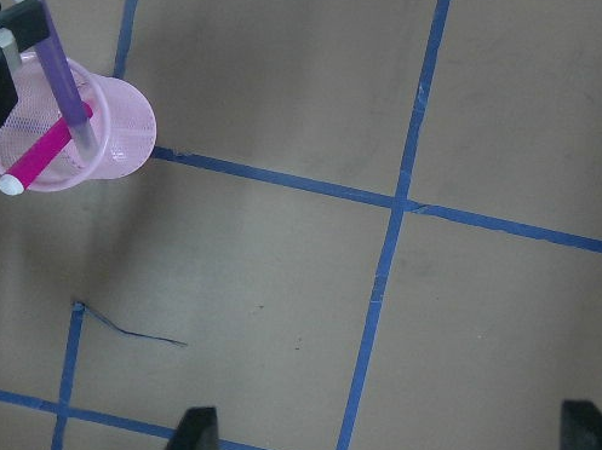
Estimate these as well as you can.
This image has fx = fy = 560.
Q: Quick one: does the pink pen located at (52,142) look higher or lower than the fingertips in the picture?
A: higher
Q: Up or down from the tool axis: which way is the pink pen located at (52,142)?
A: up
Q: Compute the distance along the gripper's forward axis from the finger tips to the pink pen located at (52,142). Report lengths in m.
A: 0.214 metres
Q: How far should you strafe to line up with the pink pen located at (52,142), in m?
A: 0.201 metres left
